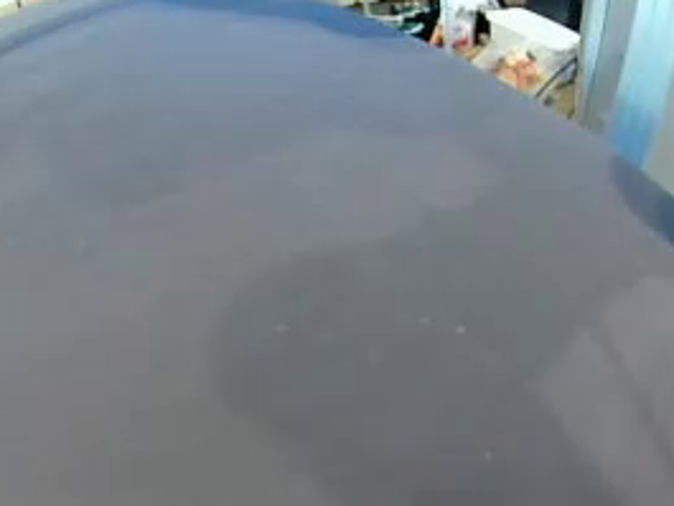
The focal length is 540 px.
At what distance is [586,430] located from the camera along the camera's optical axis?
9.87 inches

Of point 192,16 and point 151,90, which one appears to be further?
point 192,16

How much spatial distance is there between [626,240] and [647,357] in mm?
106

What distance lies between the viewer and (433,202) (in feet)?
1.233

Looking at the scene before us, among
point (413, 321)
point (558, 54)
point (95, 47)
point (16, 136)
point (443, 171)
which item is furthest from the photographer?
point (558, 54)

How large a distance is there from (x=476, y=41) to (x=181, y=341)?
2.588 m

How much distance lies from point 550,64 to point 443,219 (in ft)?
6.483

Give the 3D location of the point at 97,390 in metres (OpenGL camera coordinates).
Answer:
(-0.126, -0.071, -0.257)

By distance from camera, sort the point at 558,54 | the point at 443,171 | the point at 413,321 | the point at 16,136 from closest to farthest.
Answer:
the point at 413,321, the point at 443,171, the point at 16,136, the point at 558,54

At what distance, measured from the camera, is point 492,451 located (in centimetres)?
24.2

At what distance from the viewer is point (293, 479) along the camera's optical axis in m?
0.228

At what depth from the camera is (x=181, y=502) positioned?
0.217 metres

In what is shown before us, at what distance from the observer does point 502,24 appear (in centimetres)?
212.4

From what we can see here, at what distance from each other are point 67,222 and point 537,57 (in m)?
2.114

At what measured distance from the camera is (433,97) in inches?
19.31

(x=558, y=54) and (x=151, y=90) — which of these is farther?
(x=558, y=54)

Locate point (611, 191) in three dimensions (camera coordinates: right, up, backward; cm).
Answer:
(22.8, 5.8, -40.2)

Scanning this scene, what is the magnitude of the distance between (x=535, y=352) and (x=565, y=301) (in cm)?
5.0

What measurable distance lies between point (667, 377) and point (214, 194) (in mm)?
325

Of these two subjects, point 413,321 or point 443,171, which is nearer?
point 413,321

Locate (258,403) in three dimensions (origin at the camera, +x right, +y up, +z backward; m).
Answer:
(-0.038, -0.074, -0.257)

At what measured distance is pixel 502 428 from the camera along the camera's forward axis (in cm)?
25.1

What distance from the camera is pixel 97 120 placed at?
1.536 feet
